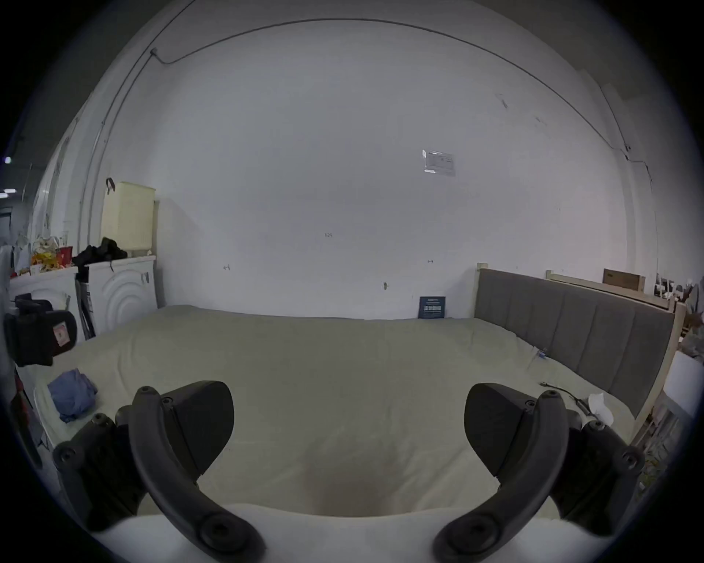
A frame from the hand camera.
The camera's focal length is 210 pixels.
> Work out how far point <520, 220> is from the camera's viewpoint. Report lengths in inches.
46.0
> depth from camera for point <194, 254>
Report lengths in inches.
44.6
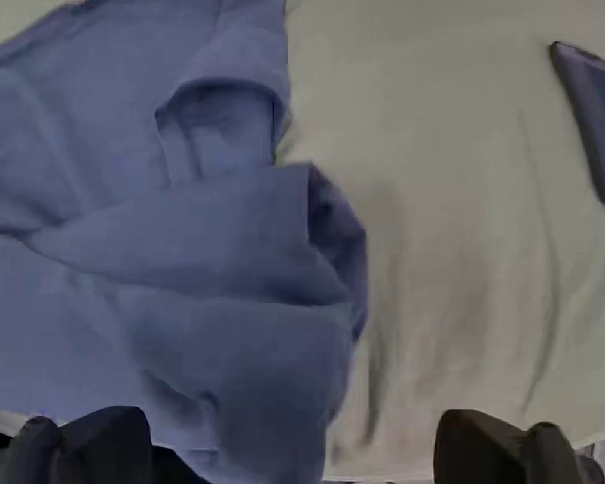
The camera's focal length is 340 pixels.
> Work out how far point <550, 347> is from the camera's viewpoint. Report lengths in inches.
5.5
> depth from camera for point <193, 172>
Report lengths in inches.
6.8
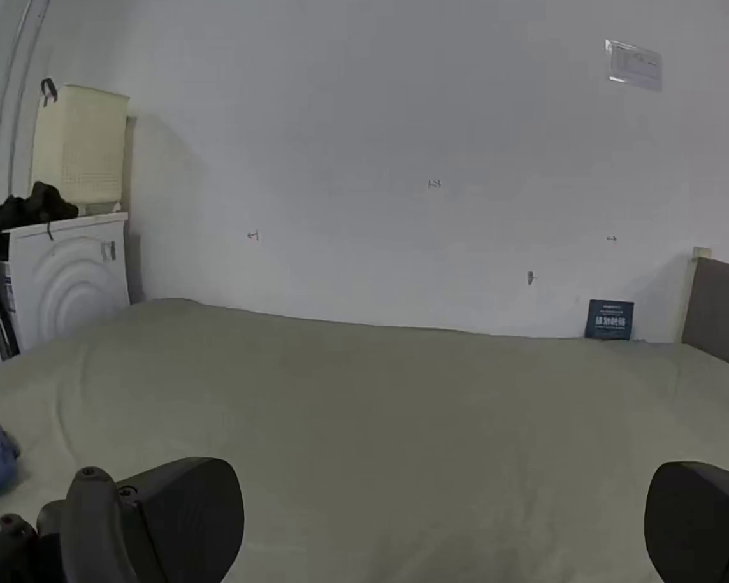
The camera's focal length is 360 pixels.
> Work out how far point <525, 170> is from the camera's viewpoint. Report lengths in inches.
40.1
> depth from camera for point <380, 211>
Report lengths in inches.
45.9
